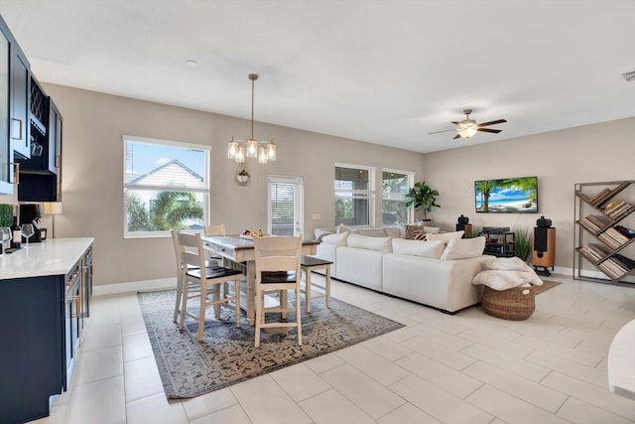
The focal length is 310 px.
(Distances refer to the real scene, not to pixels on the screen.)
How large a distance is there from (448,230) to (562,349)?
5469 millimetres

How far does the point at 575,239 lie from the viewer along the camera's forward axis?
5.91 m

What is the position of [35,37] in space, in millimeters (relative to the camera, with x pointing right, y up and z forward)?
(-2680, 1658, 2926)

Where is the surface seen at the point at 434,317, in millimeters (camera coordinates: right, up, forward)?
(1356, -1223, 3584)

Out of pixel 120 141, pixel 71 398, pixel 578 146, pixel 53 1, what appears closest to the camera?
pixel 71 398

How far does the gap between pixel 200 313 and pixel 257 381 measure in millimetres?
987

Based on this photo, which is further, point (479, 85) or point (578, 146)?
point (578, 146)

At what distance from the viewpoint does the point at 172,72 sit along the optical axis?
12.1 ft

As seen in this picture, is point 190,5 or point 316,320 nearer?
point 190,5

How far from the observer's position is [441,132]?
6.09m

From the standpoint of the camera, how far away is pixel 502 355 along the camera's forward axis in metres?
2.65

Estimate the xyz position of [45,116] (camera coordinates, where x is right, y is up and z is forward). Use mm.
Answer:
(-2689, 940, 3043)

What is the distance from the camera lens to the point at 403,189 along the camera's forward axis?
8484 mm

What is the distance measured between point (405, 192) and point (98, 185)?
22.7ft

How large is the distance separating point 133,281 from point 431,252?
4261 mm

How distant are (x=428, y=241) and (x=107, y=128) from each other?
4720 mm

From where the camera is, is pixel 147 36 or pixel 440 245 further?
pixel 440 245

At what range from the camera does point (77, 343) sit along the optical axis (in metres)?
2.47

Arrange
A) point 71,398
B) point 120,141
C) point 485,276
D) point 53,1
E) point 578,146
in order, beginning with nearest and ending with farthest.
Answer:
point 71,398 → point 53,1 → point 485,276 → point 120,141 → point 578,146

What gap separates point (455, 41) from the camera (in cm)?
296

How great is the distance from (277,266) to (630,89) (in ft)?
16.9

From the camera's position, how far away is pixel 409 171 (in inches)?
328

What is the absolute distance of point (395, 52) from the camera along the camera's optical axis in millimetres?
3170
